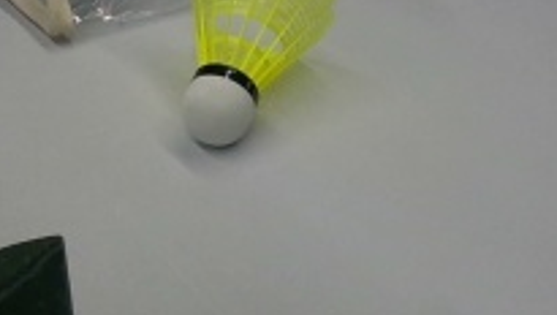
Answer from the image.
proximity winner the spot at pixel 36,213 vs the spot at pixel 544,158: the spot at pixel 36,213
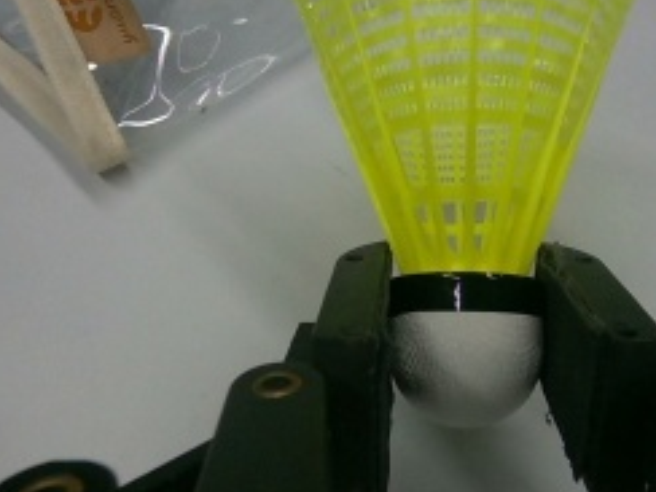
proximity winner the spot at pixel 520,119 vs the spot at pixel 200,14: the spot at pixel 520,119
